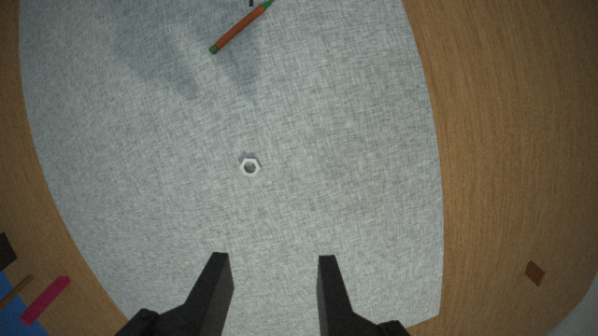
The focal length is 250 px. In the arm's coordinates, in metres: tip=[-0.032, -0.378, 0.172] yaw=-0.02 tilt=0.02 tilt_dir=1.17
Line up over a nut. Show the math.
Nut: at (247, 171)
Going straight down, the gripper lands at: (284, 172)
Error right in the image ≈ -0.040 m
Error up in the image ≈ 0.003 m
Image right, in the arm's axes = (cos(yaw), sin(yaw)) = (cos(-0.02), sin(-0.02)) = (1.000, -0.020)
Image up, in the arm's axes = (-sin(yaw), cos(yaw)) = (0.020, 1.000)
Move = error right × image right + error up × image up = -0.040 × (1.000, -0.020) + 0.003 × (0.020, 1.000) = (-0.040, 0.004) m
Goal = tip + move = (-0.032, -0.378) + (-0.040, 0.004) = (-0.072, -0.374) m
Length of the move = √((-0.040)² + 0.004²) = 0.040 m
Lined up to begin with (within 0.02 m)? 0.040 ≥ 0.02, so no
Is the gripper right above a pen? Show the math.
Pen: at (240, 27)
Going straight down, the gripper lands at: (284, 172)
Error right in the image ≈ -0.047 m
Error up in the image ≈ 0.155 m
Image right, in the arm's axes = (cos(yaw), sin(yaw)) = (cos(-0.02), sin(-0.02)) = (1.000, -0.020)
Image up, in the arm's axes = (-sin(yaw), cos(yaw)) = (0.020, 1.000)
Move = error right × image right + error up × image up = -0.047 × (1.000, -0.020) + 0.155 × (0.020, 1.000) = (-0.044, 0.156) m
Goal = tip + move = (-0.032, -0.378) + (-0.044, 0.156) = (-0.076, -0.222) m
Length of the move = √((-0.044)² + 0.156²) = 0.162 m
Lined up (within 0.02 m)? 0.162 ≥ 0.02, so no
